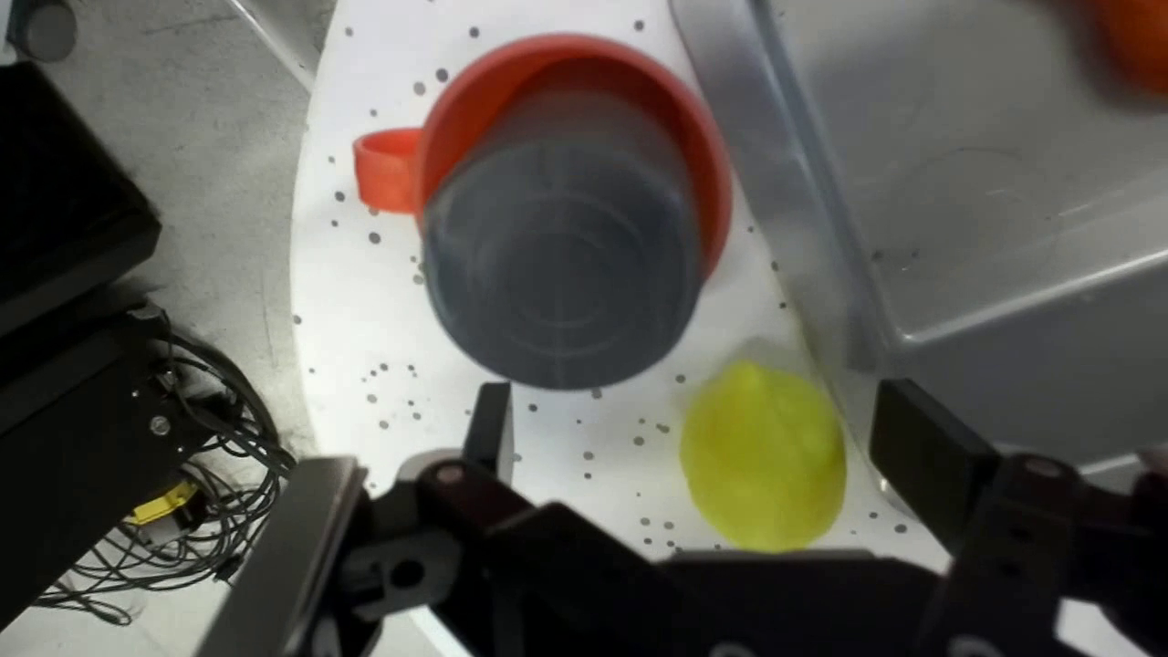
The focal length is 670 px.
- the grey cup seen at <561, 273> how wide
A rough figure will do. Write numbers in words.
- four centimetres
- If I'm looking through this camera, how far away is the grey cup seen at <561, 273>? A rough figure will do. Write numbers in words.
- ten centimetres
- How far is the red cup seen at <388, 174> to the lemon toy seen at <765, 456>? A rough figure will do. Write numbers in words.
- ten centimetres
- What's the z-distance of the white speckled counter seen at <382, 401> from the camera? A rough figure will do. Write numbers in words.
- twenty centimetres
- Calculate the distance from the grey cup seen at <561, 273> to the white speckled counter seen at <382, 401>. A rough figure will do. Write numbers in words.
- twelve centimetres
